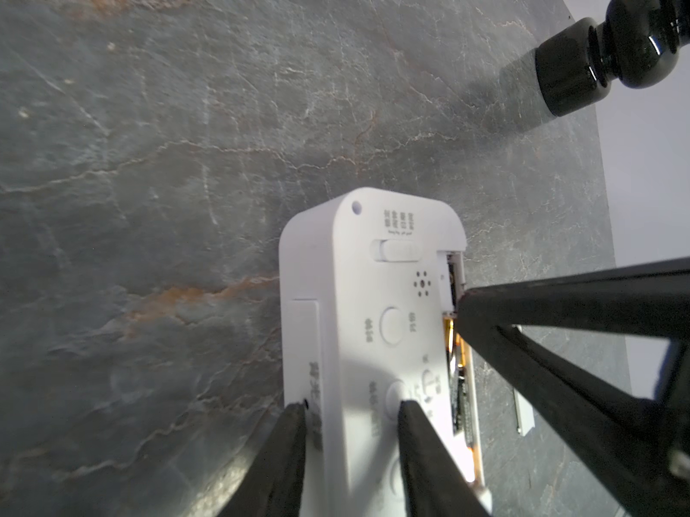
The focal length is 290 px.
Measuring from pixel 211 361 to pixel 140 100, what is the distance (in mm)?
91

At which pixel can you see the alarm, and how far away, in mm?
(357, 313), 91 mm

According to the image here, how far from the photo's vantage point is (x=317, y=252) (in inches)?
3.78

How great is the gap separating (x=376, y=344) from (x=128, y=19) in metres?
0.137

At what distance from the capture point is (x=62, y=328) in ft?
0.278

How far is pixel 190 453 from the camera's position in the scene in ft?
0.330

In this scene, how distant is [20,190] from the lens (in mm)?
82

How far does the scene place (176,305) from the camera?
0.336 feet

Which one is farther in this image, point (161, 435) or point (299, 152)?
point (299, 152)

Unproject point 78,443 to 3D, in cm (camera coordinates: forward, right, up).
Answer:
(8.4, -7.7, -5.0)

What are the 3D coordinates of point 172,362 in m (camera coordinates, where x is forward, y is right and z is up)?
(0.100, -0.059, -0.033)

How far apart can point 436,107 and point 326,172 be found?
0.392ft

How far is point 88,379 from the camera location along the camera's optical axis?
0.087 metres

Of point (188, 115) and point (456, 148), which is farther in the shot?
point (456, 148)

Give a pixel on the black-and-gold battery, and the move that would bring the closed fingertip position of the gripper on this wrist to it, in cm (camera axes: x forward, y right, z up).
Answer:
(458,393), offset (2.4, 4.7, -0.3)

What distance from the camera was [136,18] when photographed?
10.4 cm

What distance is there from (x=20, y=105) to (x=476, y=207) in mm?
250

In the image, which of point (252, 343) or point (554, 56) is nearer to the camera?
point (252, 343)

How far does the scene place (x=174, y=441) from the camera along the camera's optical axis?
0.323 ft
